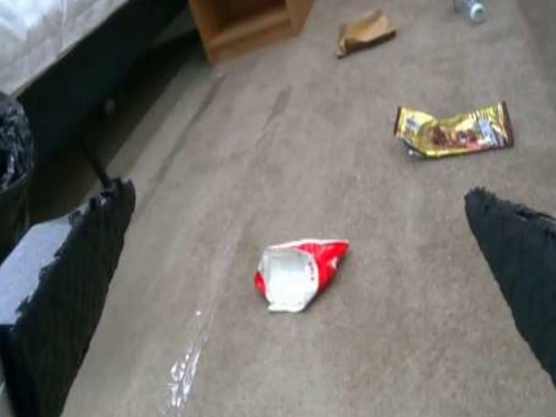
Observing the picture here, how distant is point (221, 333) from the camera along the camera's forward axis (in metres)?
0.671

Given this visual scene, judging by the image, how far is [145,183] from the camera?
1163 millimetres

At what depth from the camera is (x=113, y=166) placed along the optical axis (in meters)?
1.345

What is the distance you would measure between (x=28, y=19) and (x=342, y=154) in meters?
0.799

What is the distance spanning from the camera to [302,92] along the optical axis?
1157 millimetres

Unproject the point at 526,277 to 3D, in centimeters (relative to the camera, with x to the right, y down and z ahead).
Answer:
(6.0, 1.2, 9.7)

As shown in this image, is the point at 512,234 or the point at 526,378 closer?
the point at 512,234

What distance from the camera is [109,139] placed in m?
1.552

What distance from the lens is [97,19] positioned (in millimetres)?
1175

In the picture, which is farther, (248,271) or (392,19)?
(392,19)

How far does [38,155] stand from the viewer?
39.24 inches

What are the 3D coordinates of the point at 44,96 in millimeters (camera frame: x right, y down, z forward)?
(-615, -221, 1014)

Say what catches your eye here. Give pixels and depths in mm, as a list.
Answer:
- gold wrapper [455,131]: 755 mm
- red-and-white packet [300,274]: 649 mm

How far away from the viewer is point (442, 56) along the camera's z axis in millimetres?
992

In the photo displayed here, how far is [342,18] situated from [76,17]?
0.877m

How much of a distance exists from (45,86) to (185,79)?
0.702 m

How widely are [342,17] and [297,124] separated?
563 mm

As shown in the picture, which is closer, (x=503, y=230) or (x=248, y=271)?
(x=503, y=230)
